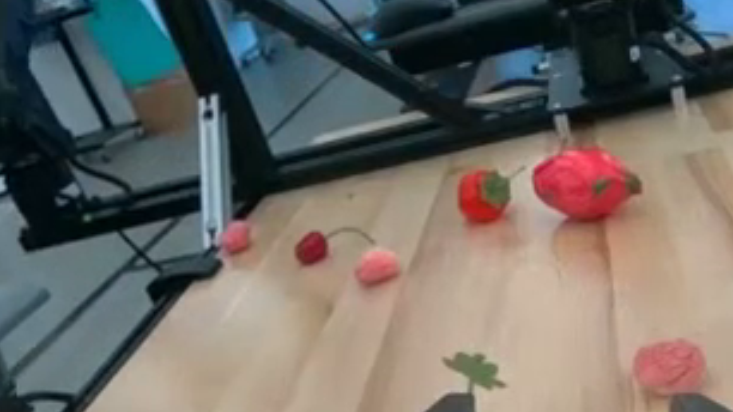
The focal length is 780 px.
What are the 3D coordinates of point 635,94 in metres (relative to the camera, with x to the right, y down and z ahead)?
(0.241, -0.101, 0.675)

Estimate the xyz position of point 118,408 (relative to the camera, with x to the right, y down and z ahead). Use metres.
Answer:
(-0.150, 0.126, 0.502)

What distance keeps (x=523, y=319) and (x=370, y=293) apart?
132 millimetres

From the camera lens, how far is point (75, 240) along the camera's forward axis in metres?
0.914

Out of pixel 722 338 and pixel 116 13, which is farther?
pixel 116 13

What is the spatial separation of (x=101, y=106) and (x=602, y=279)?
16.721ft

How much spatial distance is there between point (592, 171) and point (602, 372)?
0.592 ft

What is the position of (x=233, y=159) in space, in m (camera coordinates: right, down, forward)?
(-0.124, -0.043, 0.798)

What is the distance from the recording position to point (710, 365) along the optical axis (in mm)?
334

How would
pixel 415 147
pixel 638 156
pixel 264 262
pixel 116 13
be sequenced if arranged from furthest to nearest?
pixel 116 13 → pixel 415 147 → pixel 264 262 → pixel 638 156

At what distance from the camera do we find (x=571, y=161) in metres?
0.515

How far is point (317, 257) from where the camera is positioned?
612 millimetres

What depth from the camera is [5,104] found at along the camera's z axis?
0.838 meters

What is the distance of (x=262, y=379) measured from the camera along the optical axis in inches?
18.61

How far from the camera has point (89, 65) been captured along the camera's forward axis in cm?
520.8

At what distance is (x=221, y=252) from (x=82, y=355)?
0.485ft

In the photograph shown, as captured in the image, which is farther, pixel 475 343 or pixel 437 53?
pixel 437 53

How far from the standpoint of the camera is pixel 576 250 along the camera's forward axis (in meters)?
0.486

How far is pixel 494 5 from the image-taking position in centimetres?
104.9

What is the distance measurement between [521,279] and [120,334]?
1.051 ft

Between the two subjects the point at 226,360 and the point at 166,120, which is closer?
the point at 226,360

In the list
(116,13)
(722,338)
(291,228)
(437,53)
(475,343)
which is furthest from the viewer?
(116,13)

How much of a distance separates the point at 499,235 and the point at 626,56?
0.257 m
